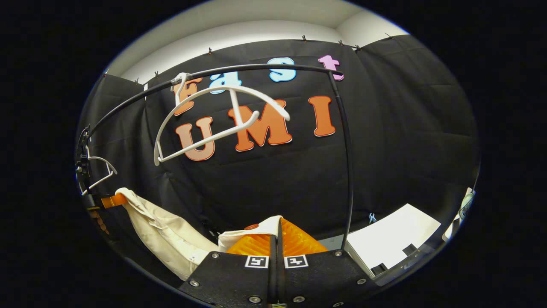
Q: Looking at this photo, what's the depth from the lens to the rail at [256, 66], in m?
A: 0.258
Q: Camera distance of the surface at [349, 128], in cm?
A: 90.5
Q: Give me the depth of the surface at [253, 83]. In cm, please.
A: 81.3
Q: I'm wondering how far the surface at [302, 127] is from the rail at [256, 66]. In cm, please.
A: 67.8
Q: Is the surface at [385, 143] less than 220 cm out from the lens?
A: Yes.
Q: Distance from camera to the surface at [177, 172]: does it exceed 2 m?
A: No.
